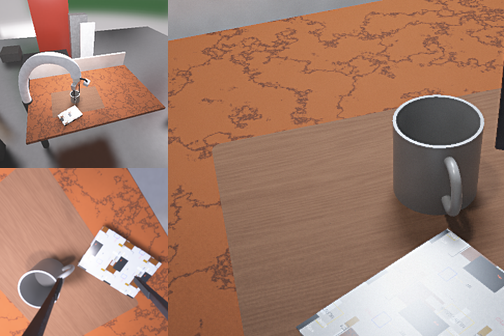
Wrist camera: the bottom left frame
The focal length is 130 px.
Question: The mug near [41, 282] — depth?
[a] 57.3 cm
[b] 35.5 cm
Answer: b

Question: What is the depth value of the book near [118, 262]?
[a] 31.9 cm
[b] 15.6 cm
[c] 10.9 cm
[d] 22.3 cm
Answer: a

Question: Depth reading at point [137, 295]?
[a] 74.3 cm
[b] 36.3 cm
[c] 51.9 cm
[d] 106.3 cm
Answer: b

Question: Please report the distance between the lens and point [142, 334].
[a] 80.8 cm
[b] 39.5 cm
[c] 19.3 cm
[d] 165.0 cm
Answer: b

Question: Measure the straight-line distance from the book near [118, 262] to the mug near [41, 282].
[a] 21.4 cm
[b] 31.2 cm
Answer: a

